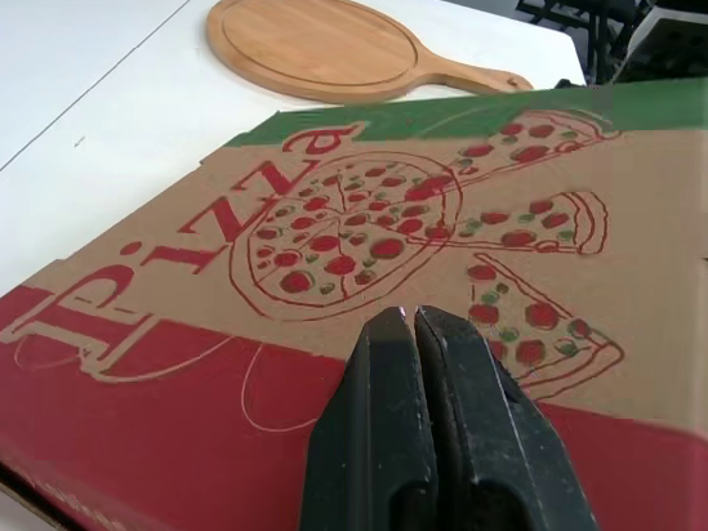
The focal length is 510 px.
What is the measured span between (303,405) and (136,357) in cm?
5.6

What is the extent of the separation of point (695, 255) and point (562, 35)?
56.1 cm

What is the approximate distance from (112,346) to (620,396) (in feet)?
0.420

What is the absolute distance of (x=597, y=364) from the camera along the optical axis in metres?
0.097

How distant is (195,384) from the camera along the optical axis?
0.123 m

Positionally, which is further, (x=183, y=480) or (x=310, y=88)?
(x=310, y=88)

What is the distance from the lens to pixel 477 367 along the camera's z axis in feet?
0.243

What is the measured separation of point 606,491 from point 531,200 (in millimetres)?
94

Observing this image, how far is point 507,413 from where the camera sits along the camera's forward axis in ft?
0.218

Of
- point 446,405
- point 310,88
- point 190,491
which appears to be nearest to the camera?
point 446,405

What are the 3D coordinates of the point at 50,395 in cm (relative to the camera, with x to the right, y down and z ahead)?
(-7.9, 3.4, 13.3)

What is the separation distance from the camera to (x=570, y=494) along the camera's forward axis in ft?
0.192

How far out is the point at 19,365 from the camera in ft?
0.483

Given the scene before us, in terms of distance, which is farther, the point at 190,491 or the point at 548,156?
the point at 548,156

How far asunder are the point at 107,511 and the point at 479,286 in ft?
0.315

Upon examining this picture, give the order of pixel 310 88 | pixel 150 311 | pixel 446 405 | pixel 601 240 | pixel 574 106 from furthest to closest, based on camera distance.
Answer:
pixel 310 88 → pixel 574 106 → pixel 150 311 → pixel 601 240 → pixel 446 405

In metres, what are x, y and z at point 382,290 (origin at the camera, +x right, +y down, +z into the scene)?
(0.008, 0.007, 0.135)

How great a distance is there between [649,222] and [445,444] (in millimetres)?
98

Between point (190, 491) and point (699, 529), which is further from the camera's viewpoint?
point (190, 491)

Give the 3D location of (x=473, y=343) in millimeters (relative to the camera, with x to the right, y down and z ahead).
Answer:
(19, 13, 82)

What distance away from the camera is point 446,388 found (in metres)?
0.069

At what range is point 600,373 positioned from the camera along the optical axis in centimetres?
9.5

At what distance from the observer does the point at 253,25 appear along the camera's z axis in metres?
0.442
